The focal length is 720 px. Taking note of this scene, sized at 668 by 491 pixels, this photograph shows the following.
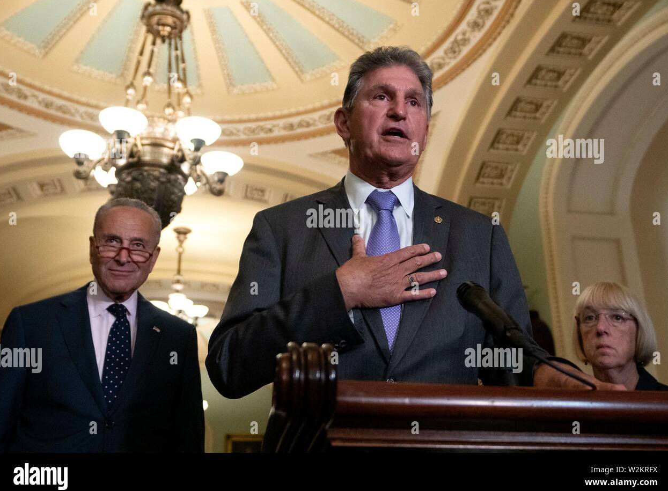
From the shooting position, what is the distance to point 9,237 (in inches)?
368

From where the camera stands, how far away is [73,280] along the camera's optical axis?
34.6 ft

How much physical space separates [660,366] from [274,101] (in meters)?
4.57

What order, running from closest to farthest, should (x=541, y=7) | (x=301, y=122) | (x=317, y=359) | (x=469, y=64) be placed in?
(x=317, y=359) → (x=541, y=7) → (x=469, y=64) → (x=301, y=122)

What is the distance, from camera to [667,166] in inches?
224

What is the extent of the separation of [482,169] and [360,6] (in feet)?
6.10

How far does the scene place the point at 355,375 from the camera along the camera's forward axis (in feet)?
4.79

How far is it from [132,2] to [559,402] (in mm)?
6708

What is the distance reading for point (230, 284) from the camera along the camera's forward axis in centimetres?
1110

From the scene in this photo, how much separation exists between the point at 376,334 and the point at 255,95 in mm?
6545

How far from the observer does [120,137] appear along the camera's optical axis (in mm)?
5095

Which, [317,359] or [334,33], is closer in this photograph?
[317,359]

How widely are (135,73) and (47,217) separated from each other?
419cm

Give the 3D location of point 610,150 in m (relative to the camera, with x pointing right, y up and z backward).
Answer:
(2.19, 0.75, -5.73)

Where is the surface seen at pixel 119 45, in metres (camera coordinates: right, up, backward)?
(-2.16, 2.00, -7.27)

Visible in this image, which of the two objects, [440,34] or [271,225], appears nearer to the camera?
[271,225]

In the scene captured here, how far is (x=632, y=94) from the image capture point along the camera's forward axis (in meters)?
5.43

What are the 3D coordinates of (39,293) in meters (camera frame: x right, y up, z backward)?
(-4.32, -0.70, -10.63)

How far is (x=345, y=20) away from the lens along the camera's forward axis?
6804mm

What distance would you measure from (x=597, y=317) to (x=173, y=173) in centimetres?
345

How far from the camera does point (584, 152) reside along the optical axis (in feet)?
18.9

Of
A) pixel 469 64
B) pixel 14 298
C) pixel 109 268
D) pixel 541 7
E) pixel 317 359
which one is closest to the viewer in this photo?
pixel 317 359

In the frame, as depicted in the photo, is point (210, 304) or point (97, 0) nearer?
point (97, 0)
